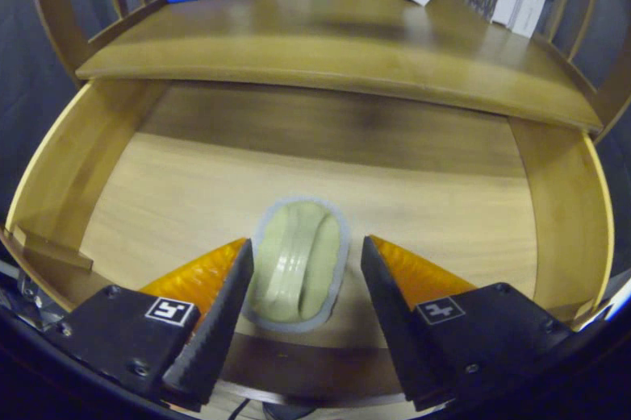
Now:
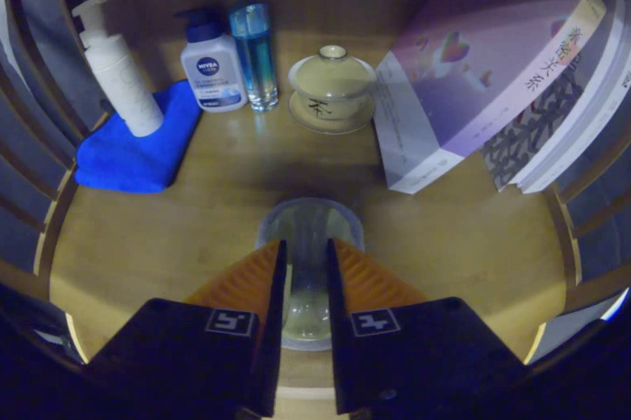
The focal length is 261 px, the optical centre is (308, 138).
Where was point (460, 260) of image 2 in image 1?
[464, 32]
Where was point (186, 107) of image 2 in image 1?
out of view
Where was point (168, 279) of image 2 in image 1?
[239, 17]
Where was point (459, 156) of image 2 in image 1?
out of view
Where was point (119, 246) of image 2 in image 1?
[199, 14]
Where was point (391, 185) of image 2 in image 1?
out of view
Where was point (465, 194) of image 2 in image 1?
[461, 16]
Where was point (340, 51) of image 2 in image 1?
out of view
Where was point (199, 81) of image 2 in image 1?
out of view
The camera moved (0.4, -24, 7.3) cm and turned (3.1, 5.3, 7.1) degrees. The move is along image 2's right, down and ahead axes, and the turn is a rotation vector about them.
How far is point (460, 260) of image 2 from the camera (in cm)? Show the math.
Match in image 1: (464, 32)
Lens distortion: too large to triangulate
Estimated depth: about 15.5 cm
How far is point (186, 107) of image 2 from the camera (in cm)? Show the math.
Match in image 1: out of view, so can't triangulate
Estimated depth: about 26.6 cm
